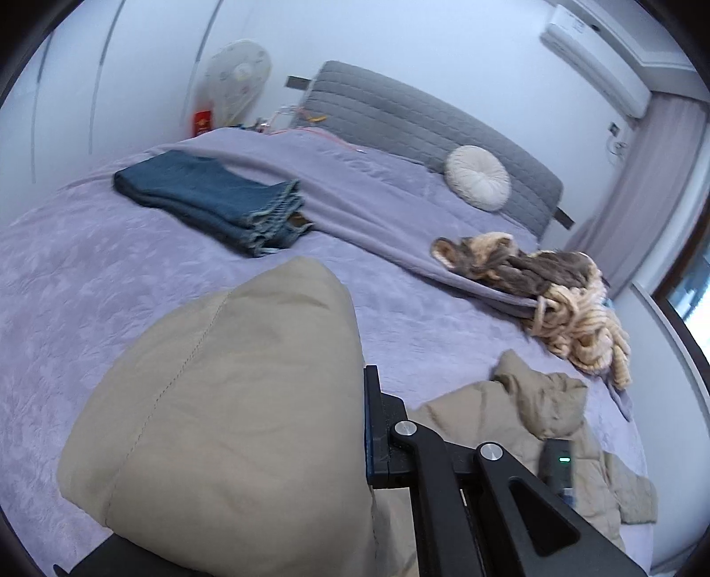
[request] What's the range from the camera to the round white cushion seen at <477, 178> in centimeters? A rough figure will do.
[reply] 115 cm
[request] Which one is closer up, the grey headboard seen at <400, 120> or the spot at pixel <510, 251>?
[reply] The spot at pixel <510, 251>
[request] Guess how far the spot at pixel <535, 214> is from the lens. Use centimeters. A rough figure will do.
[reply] 135 cm
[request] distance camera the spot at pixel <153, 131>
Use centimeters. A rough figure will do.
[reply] 105 cm
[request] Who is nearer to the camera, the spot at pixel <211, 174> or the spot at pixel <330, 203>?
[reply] The spot at pixel <211, 174>
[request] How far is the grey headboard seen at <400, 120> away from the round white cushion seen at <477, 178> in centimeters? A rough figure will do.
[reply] 51 cm
